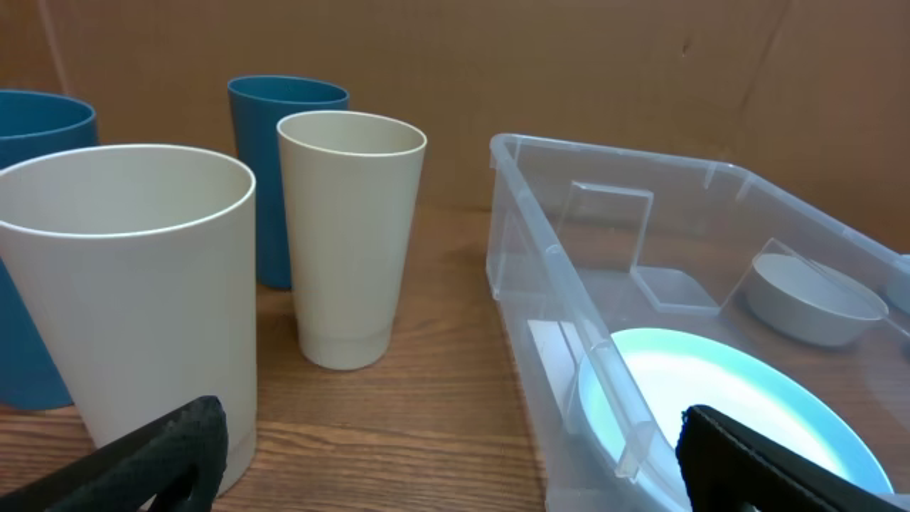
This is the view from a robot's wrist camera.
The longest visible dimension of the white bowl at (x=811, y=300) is 108mm.
